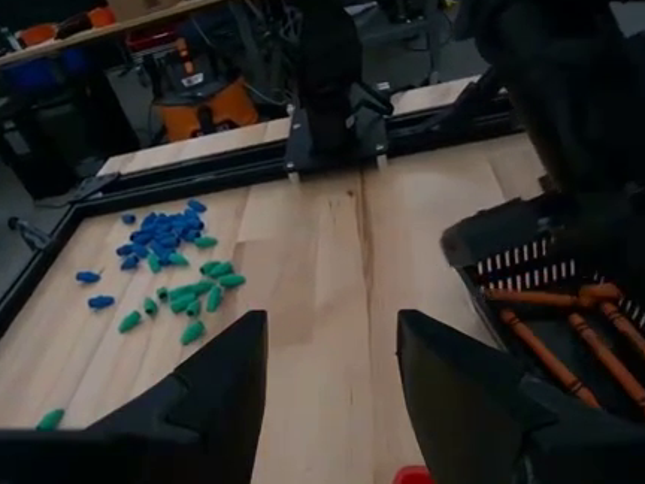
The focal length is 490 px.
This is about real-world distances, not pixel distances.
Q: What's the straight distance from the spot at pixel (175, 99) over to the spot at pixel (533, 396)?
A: Roughly 2458 mm.
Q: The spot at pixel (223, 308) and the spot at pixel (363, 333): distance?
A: Roughly 139 mm.
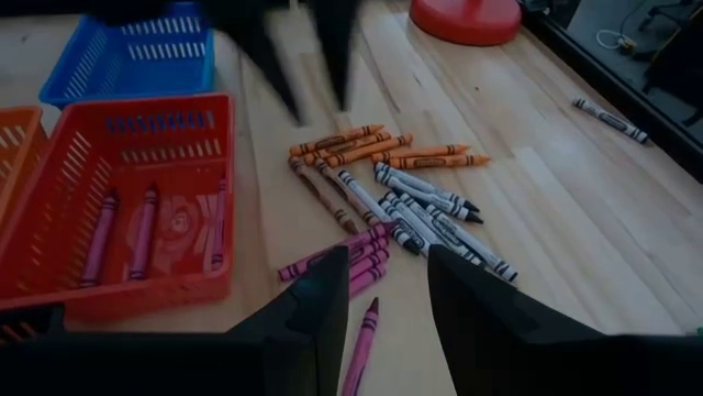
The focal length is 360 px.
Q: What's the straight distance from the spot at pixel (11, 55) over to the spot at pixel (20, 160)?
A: Roughly 255 mm.
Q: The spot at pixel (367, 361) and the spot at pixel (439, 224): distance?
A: Roughly 110 mm.
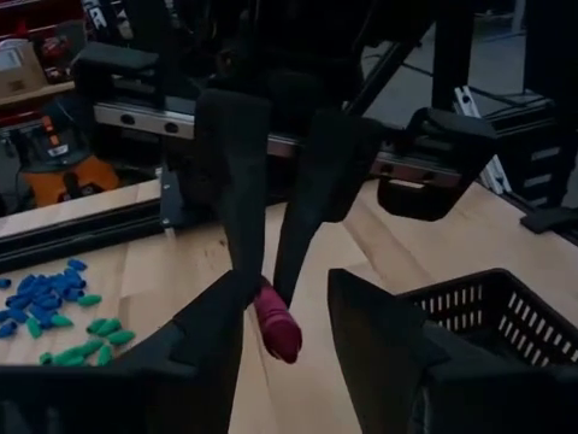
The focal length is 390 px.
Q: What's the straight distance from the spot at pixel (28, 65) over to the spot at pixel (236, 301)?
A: Roughly 2641 mm.
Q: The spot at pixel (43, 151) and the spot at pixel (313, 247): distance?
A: Roughly 2161 mm.
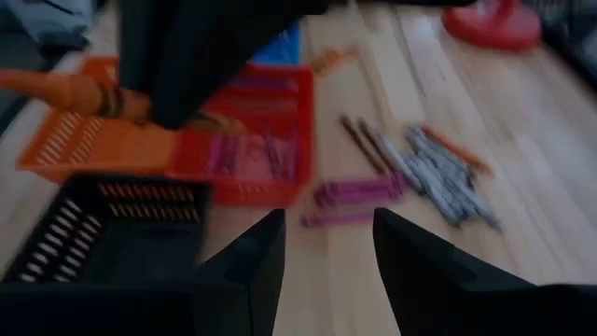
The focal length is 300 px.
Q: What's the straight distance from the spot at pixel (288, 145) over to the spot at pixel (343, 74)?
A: Roughly 152 mm.
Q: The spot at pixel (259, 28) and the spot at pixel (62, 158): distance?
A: Roughly 266 mm.
